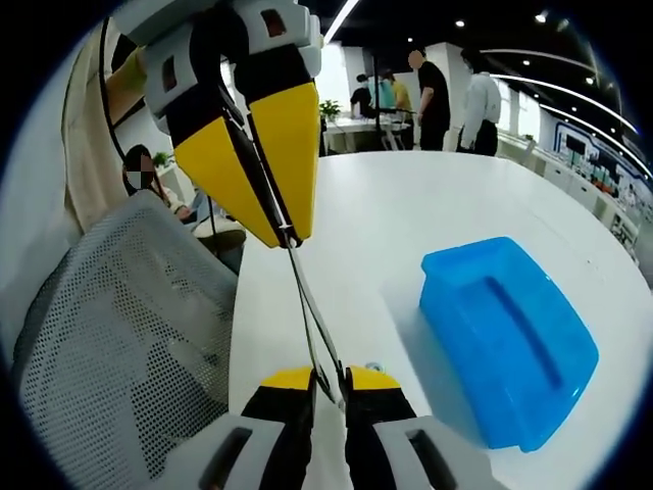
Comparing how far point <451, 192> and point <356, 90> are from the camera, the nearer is point <451, 192>.
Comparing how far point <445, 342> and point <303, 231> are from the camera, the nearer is point <303, 231>.
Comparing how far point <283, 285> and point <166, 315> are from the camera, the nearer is point <166, 315>.
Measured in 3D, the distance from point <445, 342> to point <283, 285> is 16.7 centimeters.
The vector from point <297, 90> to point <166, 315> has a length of 19.8 centimeters.
